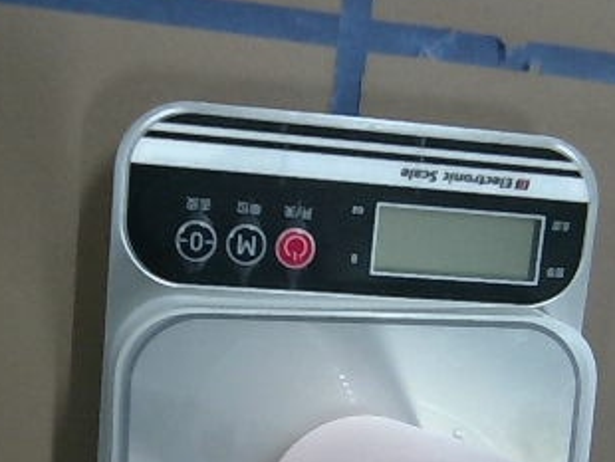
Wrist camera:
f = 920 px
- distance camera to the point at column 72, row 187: 27.1 centimeters
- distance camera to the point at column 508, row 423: 27.4 centimeters
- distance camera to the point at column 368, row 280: 27.5 centimeters
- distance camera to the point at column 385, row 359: 26.4 centimeters
